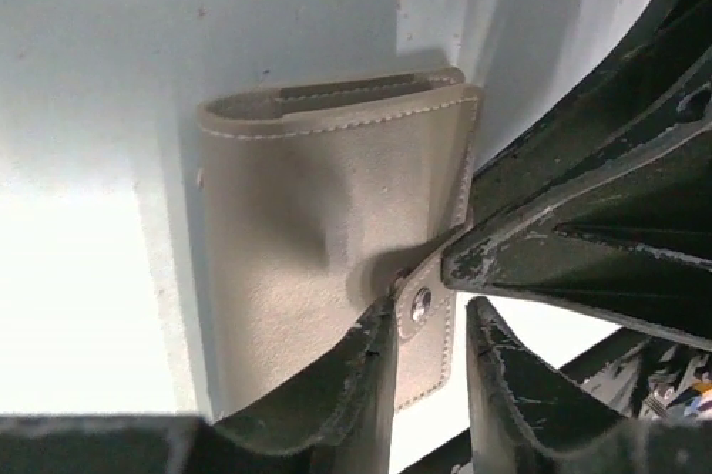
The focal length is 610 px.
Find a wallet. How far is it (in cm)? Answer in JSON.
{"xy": [338, 164], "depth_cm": 14.2}
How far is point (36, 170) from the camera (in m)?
0.12
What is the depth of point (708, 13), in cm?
16.4
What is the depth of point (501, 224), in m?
0.16
